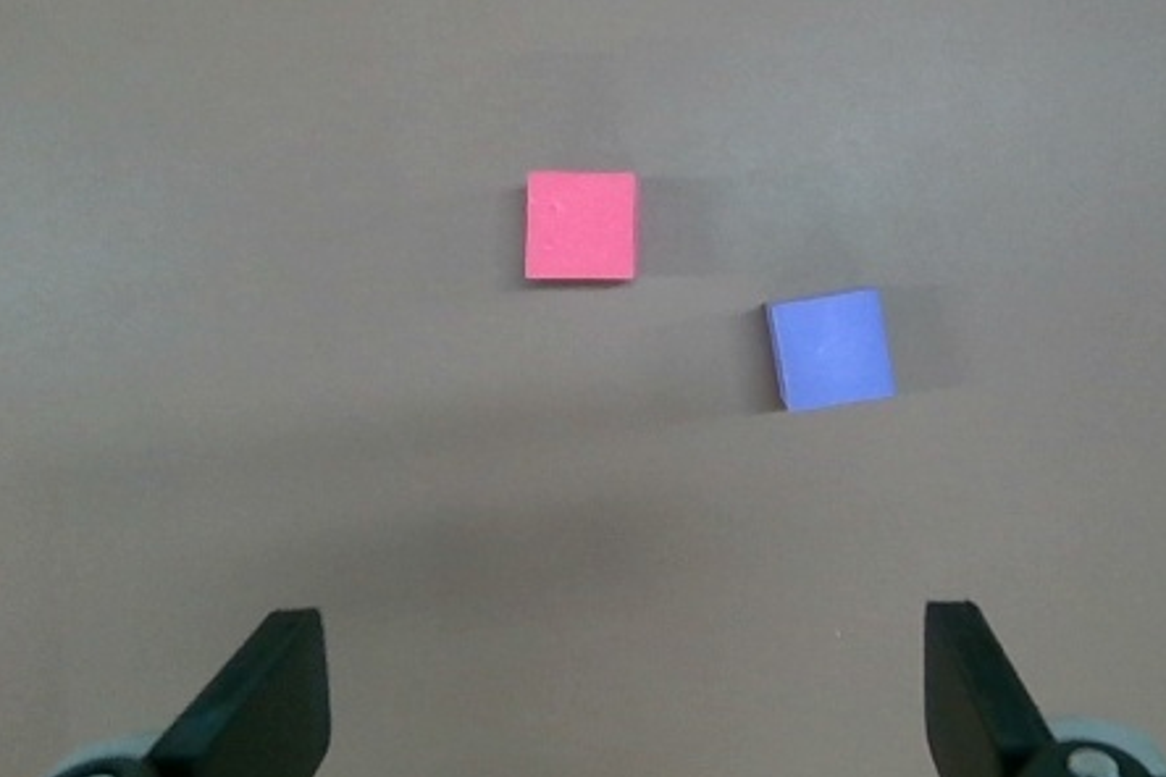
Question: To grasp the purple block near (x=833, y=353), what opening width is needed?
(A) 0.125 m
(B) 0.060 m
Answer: (B) 0.060 m

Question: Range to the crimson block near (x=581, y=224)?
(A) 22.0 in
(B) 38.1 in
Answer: (A) 22.0 in

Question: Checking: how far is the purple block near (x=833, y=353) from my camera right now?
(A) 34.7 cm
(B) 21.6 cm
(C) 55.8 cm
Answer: (C) 55.8 cm

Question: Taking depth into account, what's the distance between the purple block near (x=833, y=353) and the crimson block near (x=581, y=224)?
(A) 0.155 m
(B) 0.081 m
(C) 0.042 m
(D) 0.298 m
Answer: (A) 0.155 m

